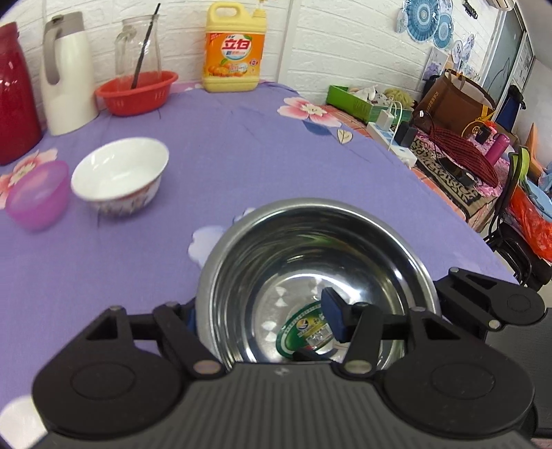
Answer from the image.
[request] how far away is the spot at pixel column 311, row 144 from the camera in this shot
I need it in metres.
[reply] roughly 0.406 m
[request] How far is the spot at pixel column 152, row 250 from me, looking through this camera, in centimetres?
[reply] roughly 21.7 cm
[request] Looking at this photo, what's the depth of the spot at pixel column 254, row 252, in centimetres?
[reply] roughly 14.3 cm
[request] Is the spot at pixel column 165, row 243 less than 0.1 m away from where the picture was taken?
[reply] no
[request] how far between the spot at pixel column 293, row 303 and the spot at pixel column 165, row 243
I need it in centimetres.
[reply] roughly 13.7 cm
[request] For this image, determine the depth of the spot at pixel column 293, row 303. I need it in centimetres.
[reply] roughly 16.7 cm
